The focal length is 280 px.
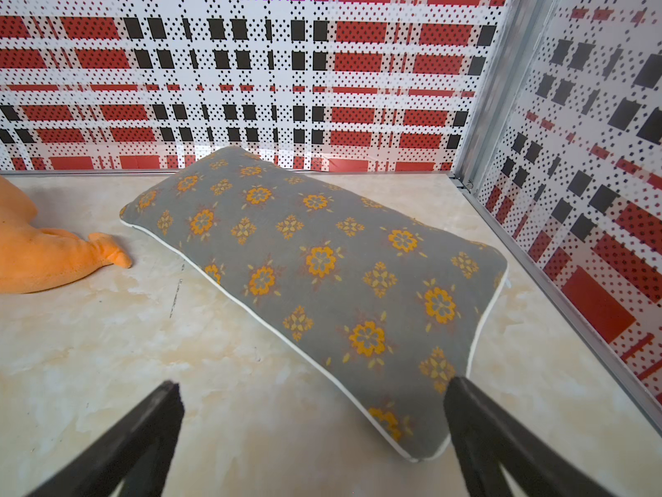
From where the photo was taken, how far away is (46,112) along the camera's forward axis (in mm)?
400

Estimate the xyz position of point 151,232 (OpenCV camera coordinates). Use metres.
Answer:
(-0.192, -0.016, 0.282)

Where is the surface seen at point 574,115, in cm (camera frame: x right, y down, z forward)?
(27.7, -14.3, 33.9)

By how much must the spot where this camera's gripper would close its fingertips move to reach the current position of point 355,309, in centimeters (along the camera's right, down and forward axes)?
(2.4, -0.9, 10.7)

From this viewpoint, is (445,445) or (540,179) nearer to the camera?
(445,445)

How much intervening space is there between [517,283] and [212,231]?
0.30m

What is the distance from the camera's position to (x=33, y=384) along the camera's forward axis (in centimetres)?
18.6

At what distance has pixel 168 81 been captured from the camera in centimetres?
39.7

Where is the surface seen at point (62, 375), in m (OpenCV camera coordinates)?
(-0.200, 0.087, 0.193)

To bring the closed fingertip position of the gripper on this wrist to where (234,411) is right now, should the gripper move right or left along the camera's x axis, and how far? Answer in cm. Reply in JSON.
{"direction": "left", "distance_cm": 6.0}

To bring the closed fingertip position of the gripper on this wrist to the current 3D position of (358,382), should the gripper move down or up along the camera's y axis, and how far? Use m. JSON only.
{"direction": "down", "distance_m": 0.032}

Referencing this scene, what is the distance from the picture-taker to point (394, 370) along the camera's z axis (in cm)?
18.4

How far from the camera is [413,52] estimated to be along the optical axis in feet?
1.32

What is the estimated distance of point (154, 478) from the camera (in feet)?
0.26

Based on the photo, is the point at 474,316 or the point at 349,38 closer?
the point at 474,316

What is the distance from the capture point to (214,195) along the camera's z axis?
27.6cm

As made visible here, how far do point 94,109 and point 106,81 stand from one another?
5.1cm

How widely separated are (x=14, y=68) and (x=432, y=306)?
615 millimetres

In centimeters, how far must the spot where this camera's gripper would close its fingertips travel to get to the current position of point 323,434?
10.8

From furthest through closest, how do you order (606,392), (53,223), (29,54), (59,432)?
(29,54), (53,223), (606,392), (59,432)

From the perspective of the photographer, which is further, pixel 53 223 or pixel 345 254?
pixel 53 223

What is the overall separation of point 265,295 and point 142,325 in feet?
0.36

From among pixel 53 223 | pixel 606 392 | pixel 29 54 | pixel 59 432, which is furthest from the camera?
pixel 29 54

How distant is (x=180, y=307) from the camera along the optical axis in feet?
0.80

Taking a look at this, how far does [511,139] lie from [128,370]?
53.3 centimetres

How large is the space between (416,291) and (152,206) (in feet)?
0.92

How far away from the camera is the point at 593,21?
1.032 ft
